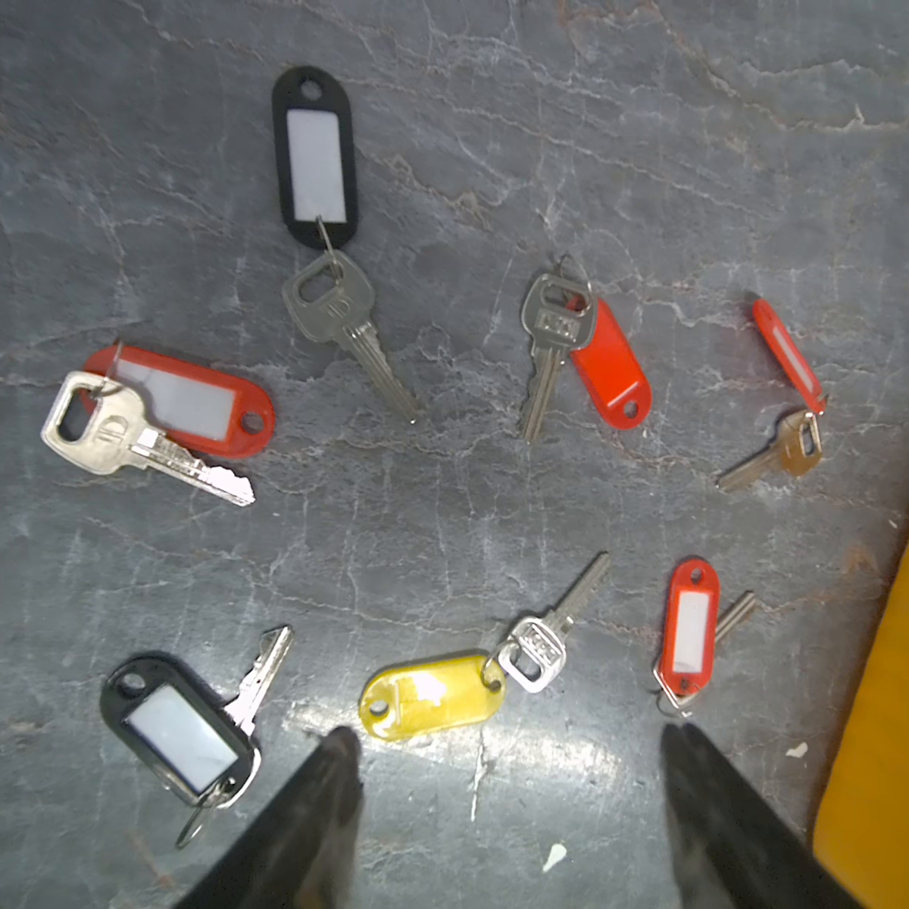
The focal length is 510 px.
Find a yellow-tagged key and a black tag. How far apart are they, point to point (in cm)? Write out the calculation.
Yellow-tagged key: pixel (437, 695), depth ≈ 17.1 cm
Black tag: pixel (306, 80), depth ≈ 15.0 cm
Difference across the image ≈ 18.3 cm
Depth difference = 17.1 - 15.0 = 2.1 cm
Straight-line distance = √(difference across the image² + depth difference²) = √(18.3² + 2.1²) = 18.4 cm
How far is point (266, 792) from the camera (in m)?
0.159
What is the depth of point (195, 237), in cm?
14.5
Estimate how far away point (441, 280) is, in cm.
16.6
